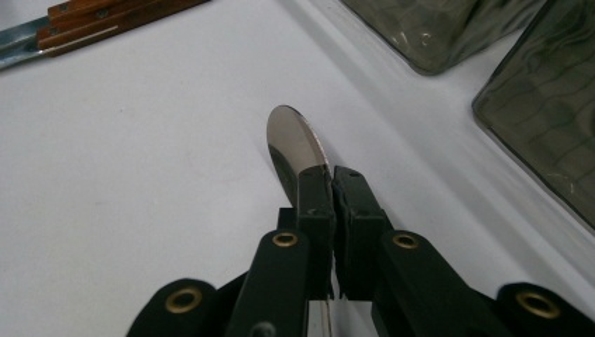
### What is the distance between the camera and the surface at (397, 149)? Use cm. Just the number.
12.9

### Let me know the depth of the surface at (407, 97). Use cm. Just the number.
14.1

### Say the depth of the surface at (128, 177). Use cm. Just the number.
13.2

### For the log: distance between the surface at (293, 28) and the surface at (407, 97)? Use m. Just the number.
0.073

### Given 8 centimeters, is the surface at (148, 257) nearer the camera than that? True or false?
false

